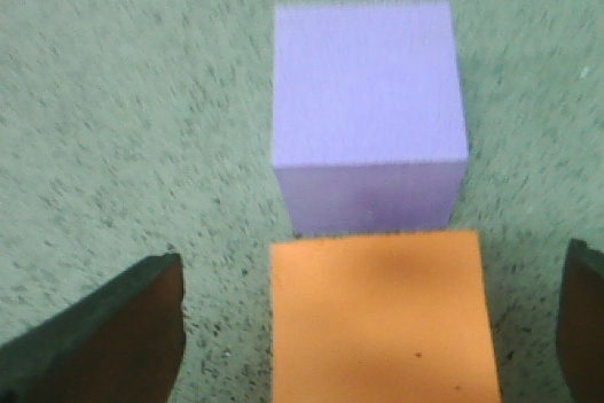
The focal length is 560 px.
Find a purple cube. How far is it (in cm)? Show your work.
Location: (370, 152)
Opposite edges: (273, 120), (463, 114)
Apparent size = √((463 - 273)² + (120 - 114)²) = 190 px
True size ≈ 6.0 cm
Distance from the camera = focal length × true size / apparent size = 560 × 6.0 / 190 = 17.7 cm
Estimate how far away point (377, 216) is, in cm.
20.9
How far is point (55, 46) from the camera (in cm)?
26.5
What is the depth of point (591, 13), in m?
0.27
